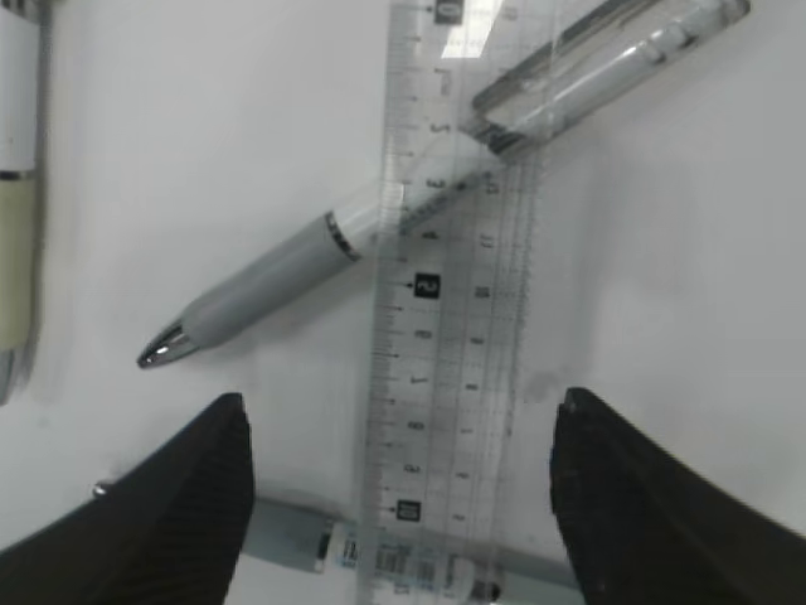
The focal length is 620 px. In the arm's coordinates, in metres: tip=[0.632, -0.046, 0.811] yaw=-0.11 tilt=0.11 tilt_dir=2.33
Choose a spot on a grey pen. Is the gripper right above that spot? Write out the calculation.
Grey pen: at (278, 284)
Going straight down, the gripper lands at: (401, 389)
Error right in the picture ≈ -0.025 m
Error up in the picture ≈ 0.020 m
Picture right, in the arm's axes = (cos(yaw), sin(yaw)) = (cos(-0.11), sin(-0.11)) = (0.994, -0.110)
Picture up, in the arm's axes = (-sin(yaw), cos(yaw)) = (0.110, 0.994)
Move = error right × picture right + error up × picture up = -0.025 × (0.994, -0.110) + 0.020 × (0.110, 0.994) = (-0.023, 0.023) m
Goal = tip + move = (0.632, -0.046) + (-0.023, 0.023) = (0.609, -0.023) m
Distance to move = √((-0.023)² + 0.023²) = 0.033 m
Lined up (within 0.02 m)? 0.033 ≥ 0.02, so no
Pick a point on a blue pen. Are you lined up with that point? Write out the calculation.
Blue pen: at (296, 536)
Going straight down, the gripper lands at: (401, 389)
Error right in the picture ≈ -0.024 m
Error up in the picture ≈ -0.039 m
Picture right, in the arm's axes = (cos(yaw), sin(yaw)) = (cos(-0.11), sin(-0.11)) = (0.994, -0.110)
Picture up, in the arm's axes = (-sin(yaw), cos(yaw)) = (0.110, 0.994)
Move = error right × picture right + error up × picture up = -0.024 × (0.994, -0.110) + (-0.039) × (0.110, 0.994) = (-0.028, -0.036) m
Goal = tip + move = (0.632, -0.046) + (-0.028, -0.036) = (0.604, -0.082) m
Distance to move = √((-0.028)² + (-0.036)²) = 0.046 m
Lined up (within 0.02 m)? 0.046 ≥ 0.02, so no
